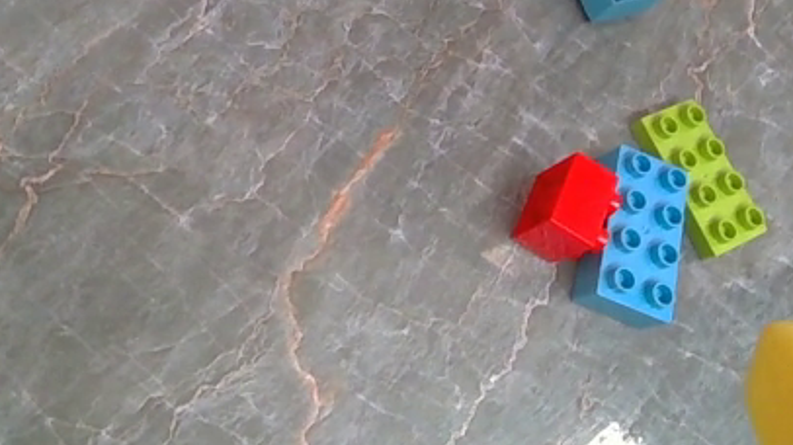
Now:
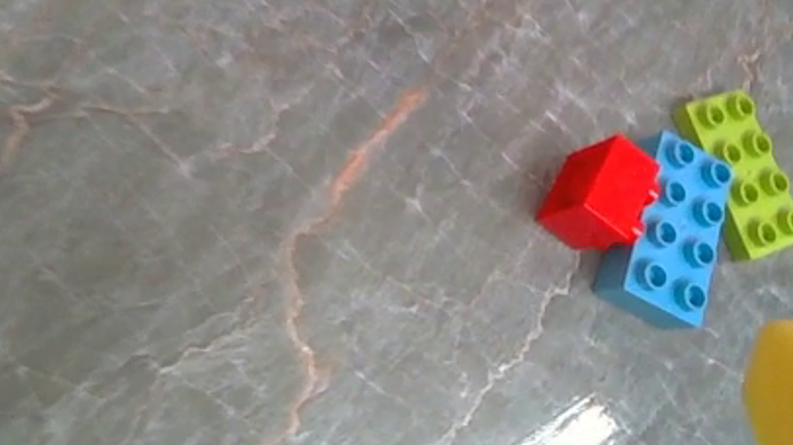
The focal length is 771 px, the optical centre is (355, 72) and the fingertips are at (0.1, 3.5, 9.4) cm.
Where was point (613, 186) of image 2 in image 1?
[576, 199]
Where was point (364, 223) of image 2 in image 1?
[353, 256]
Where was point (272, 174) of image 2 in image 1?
[264, 219]
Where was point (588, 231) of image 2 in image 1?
[561, 243]
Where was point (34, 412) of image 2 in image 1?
out of view
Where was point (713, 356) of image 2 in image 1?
[690, 349]
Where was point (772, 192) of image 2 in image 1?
[729, 191]
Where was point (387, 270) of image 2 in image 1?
[378, 297]
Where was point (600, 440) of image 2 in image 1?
[590, 437]
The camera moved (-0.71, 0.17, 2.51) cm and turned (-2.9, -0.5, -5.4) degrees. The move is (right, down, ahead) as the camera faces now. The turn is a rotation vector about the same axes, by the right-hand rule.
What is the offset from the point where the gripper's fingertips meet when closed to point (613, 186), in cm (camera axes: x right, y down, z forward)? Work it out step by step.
Same point in image 1: (576, 199)
Lens distortion: small
With the camera's turn undone = (576, 199) rotated by (2.9, 0.5, 5.4) degrees = (571, 180)
Shift in x = 571 - 613 = -42 px
Pixels from centre = 571 - 355 = 216 px
Depth = (focal length * move right - pixels from centre * move ahead) / shift = (771 * (-0.71) - 216 * 2.51) / (-42) = (-547.41 - 542.16) / (-42) = -1089.57 / (-42) = 25.9 cm
Right of the camera = (x - centre x) * depth / focal length = (613 - 355) * 25.9 / 771 = 8.7 cm
Down from the camera = (y - centre y) * depth / focal length = (186 - 72) * 25.9 / 771 = 3.8 cm
Offset = (right, down, depth) - fingertips = (8.7, 3.8, 25.9) - (0.1, 3.5, 9.4) = (8.6, 0.3, 16.5) cm
Would closing now pinch that exact spot? no
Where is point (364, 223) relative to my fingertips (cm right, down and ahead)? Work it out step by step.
Same point in image 1: (353, 256)
Lens distortion: small
With the camera's turn undone = (353, 256) rotated by (2.9, 0.5, 5.4) degrees = (344, 215)
Shift in x = 344 - 364 = -20 px
Pixels from centre = 344 - 355 = -11 px
Depth = (focal length * move right - pixels from centre * move ahead) / shift = (771 * (-0.71) - (-11) * 2.51) / (-20) = (-547.41 - (-27.61)) / (-20) = -519.8 / (-20) = 26.0 cm
Right of the camera = (x - centre x) * depth / focal length = (364 - 355) * 26.0 / 771 = 0.3 cm
Down from the camera = (y - centre y) * depth / focal length = (223 - 72) * 26.0 / 771 = 5.1 cm
Offset = (right, down, depth) - fingertips = (0.3, 5.1, 26.0) - (0.1, 3.5, 9.4) = (0.2, 1.6, 16.6) cm
Would closing now pinch that exact spot? no
